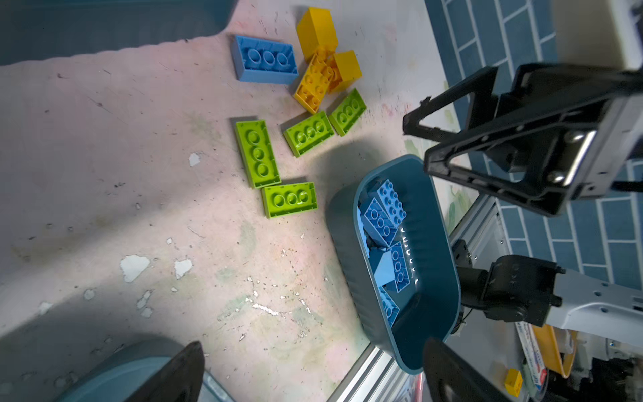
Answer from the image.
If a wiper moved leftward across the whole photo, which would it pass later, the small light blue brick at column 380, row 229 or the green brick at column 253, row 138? The green brick
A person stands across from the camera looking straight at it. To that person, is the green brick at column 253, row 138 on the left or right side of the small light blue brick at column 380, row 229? Right
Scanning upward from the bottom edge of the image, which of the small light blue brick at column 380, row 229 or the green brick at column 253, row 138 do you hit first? The small light blue brick
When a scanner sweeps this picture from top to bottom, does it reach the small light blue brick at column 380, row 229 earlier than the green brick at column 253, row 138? No
